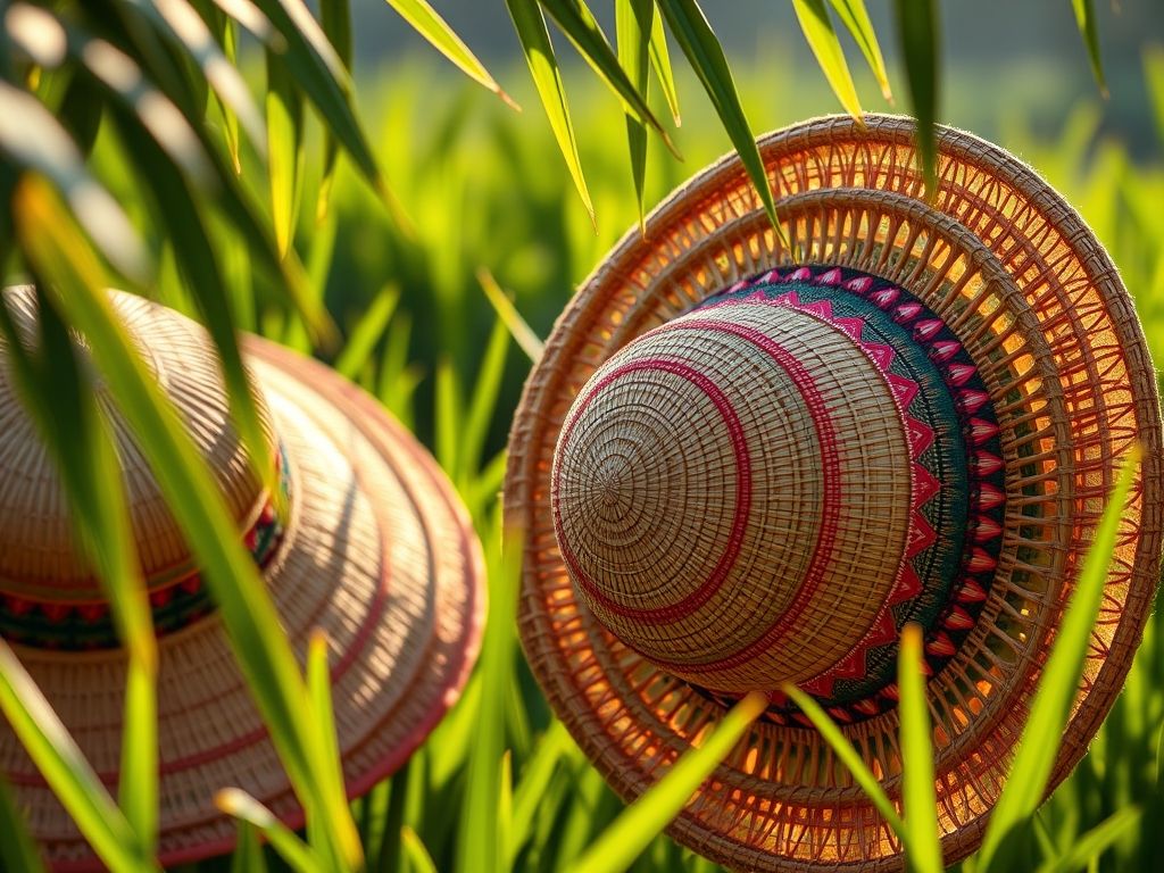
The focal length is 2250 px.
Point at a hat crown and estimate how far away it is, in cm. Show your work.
Pixel: (736, 496)
Edge pixels: (725, 688), (746, 300)
Size in the image = √((746 − 725)² + (688 − 300)²) = 389 px
Physical size ≈ 16.9 cm
Distance = focal length × physical size ÷ size in the image = 2250 × 16.9 ÷ 389 = 97.8 cm
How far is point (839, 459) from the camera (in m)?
0.964
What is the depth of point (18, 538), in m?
1.079
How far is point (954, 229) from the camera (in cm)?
100.1
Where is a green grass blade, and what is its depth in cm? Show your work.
Pixel: (197, 276)
Edge pixels: (119, 108), (271, 485)
Size in the image = √((271 − 119)² + (485 − 108)²) = 406 px
Physical size ≈ 12.5 cm
Distance = focal length × physical size ÷ size in the image = 2250 × 12.5 ÷ 406 = 69.3 cm
